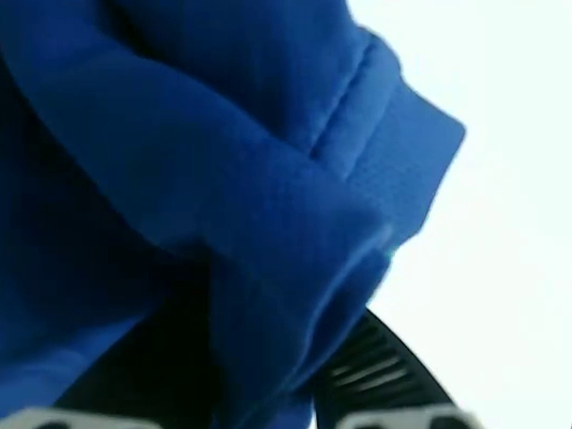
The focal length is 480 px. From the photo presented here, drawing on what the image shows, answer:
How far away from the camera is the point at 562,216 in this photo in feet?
1.051

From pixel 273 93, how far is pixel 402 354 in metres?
0.063

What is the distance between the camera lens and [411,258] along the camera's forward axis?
10.68 inches

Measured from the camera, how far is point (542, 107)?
30.3cm

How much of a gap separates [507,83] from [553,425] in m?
0.236

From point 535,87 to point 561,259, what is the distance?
4.56 inches

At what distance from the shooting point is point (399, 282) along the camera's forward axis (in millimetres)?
269

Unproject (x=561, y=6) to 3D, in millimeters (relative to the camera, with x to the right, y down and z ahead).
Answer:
(174, -131, 303)

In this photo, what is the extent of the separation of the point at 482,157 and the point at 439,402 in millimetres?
230

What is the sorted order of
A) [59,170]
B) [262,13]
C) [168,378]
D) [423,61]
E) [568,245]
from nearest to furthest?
1. [168,378]
2. [262,13]
3. [59,170]
4. [423,61]
5. [568,245]

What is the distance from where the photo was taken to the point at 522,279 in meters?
0.310

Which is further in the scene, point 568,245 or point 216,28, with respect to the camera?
point 568,245

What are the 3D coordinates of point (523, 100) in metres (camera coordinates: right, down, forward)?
(0.145, -0.070, 0.296)

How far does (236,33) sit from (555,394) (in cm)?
34.0

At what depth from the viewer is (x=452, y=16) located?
267 millimetres

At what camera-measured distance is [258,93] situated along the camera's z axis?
112 millimetres

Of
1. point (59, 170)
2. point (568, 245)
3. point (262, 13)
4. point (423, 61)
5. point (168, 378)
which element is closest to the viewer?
point (168, 378)

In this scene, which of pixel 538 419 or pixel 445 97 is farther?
pixel 538 419

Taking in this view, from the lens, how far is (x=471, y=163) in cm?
28.3

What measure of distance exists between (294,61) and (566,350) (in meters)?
0.323

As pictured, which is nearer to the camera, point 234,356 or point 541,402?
point 234,356

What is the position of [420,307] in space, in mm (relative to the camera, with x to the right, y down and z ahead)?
(77, 53, 277)

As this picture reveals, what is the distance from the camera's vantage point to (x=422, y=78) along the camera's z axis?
262 millimetres
